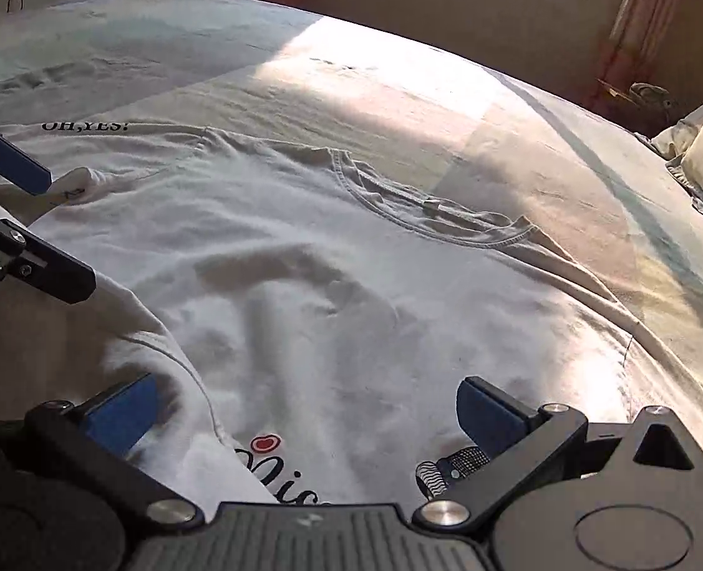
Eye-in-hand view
[INFO] camera-to-point (375,286) distance: 0.311m
[INFO] lens-to-point (15,7) distance: 1.245m
[INFO] d(point (655,374), point (15,7)): 2.177m
